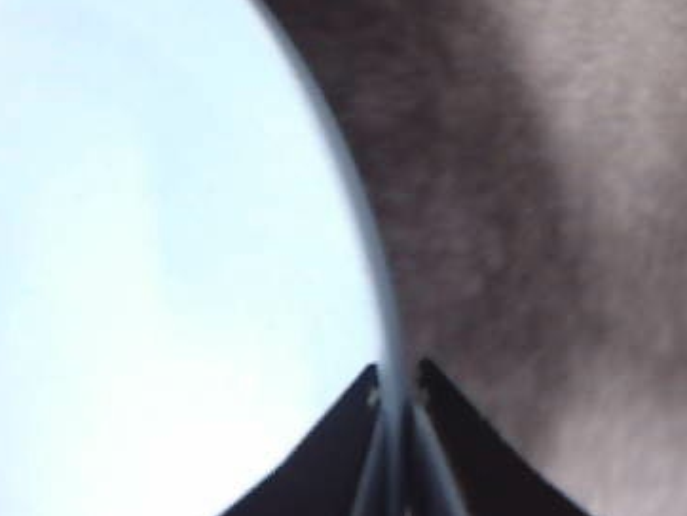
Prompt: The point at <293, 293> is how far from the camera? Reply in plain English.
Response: Roughly 15.3 cm.

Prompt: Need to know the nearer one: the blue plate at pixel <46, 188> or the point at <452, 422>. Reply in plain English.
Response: The point at <452, 422> is closer to the camera.

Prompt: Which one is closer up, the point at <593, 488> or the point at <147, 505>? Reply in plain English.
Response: That would be the point at <593, 488>.

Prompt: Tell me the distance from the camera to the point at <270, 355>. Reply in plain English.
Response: Close to 15.7 cm.

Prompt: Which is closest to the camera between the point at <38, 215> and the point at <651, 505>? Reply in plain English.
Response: That's the point at <651, 505>.

